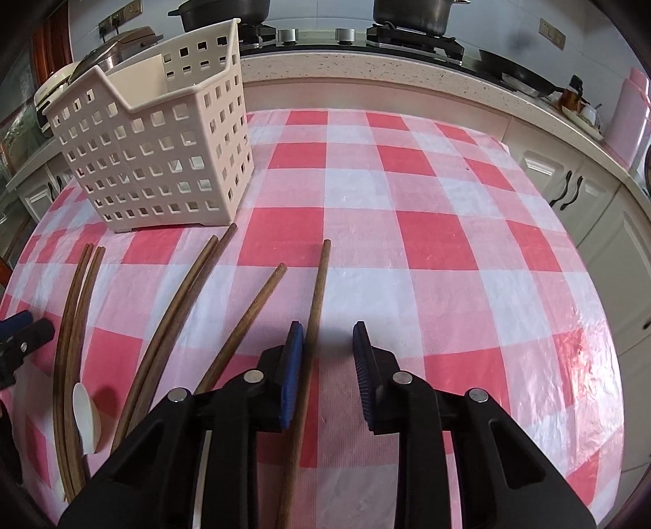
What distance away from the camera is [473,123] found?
12.88 inches

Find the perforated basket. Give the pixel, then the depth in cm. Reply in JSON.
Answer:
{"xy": [163, 155], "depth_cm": 12.1}

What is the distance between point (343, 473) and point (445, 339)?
0.301 ft

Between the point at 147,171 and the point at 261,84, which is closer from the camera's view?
the point at 147,171

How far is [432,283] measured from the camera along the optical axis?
15.2 centimetres

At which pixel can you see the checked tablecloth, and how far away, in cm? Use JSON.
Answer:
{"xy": [448, 244], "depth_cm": 17.2}

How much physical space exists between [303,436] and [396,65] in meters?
0.41

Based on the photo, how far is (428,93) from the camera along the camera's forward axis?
295 millimetres

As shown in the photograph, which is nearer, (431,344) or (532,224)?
(431,344)

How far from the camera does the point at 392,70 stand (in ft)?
0.87

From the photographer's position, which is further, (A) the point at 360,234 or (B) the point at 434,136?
(B) the point at 434,136

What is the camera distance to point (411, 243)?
0.17 m

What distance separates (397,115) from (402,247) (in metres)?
0.28

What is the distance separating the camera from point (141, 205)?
0.15m

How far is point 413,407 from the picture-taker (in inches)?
2.46

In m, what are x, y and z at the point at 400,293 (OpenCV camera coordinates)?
(0.044, 0.015, 0.148)

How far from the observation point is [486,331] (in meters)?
0.13

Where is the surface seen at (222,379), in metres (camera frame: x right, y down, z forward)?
(-0.055, 0.058, 0.116)

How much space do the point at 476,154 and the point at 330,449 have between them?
0.36 meters
